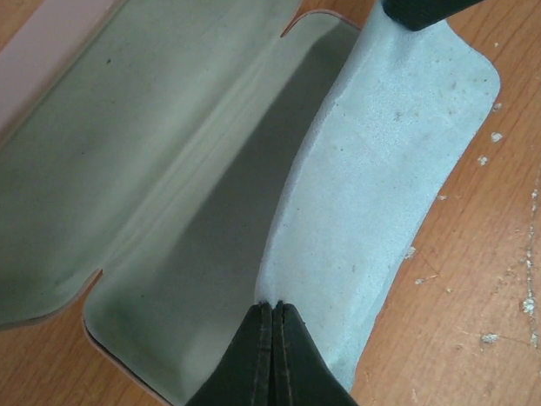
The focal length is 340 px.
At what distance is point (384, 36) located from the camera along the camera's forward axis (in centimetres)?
12.0

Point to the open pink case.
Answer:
(156, 157)

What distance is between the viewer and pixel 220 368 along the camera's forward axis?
0.061m

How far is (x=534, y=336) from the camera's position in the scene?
0.138m

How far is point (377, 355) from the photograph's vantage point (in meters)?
0.139

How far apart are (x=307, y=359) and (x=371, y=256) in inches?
2.88

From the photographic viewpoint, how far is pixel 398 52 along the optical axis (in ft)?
0.409

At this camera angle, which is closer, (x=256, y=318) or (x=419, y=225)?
(x=256, y=318)

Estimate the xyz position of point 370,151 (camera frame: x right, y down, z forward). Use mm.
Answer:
(37, -19, 128)

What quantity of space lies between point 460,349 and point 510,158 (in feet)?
0.275

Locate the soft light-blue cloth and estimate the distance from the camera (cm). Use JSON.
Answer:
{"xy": [388, 157], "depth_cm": 13.1}

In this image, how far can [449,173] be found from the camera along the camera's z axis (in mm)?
145

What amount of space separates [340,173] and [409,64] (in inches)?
1.97

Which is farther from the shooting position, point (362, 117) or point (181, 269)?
point (181, 269)

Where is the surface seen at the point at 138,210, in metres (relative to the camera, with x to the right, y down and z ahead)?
(-0.055, 0.003, 0.142)

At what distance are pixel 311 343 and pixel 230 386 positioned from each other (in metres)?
0.021

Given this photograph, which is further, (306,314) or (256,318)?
(306,314)

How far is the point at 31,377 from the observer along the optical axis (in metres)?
0.141

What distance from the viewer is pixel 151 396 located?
0.139 m
